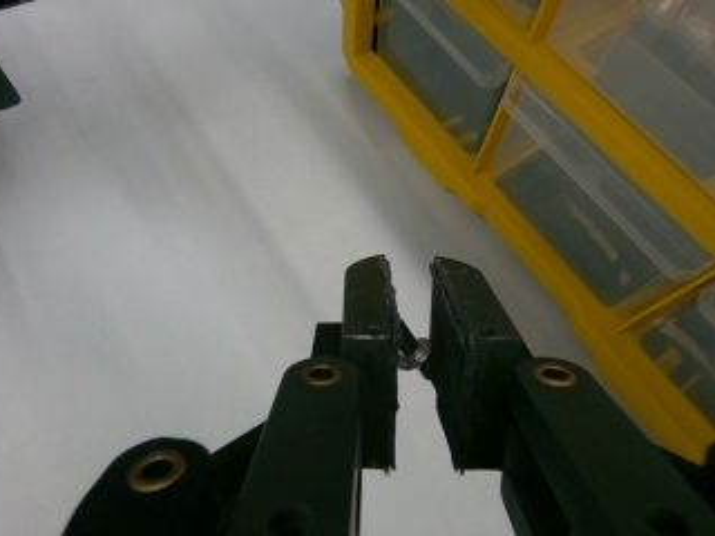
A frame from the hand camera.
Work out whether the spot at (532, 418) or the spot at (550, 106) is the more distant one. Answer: spot at (550, 106)
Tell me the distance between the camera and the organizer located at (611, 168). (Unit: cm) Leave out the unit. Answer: 20.1
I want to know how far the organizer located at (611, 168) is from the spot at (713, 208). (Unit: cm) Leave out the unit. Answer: 4.1
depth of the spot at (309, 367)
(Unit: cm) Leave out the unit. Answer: 7.2
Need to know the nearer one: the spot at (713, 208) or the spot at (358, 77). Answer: spot at (713, 208)
